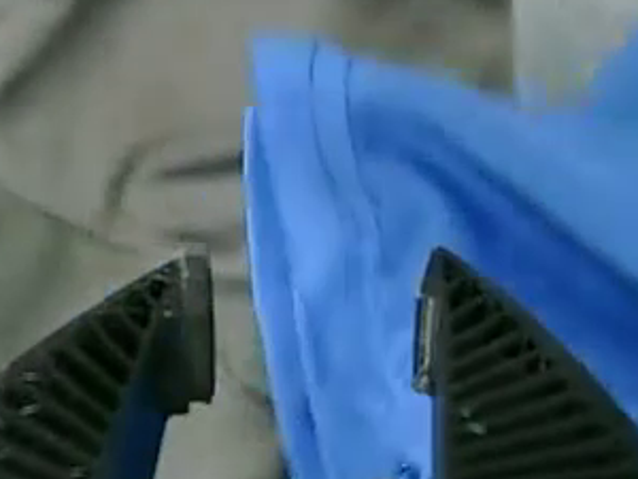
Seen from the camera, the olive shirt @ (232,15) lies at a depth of 17.9 cm.
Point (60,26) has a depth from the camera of 17.1 cm.
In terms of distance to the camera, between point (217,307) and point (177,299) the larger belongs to point (217,307).
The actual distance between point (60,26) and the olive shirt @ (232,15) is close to 3.2 cm.
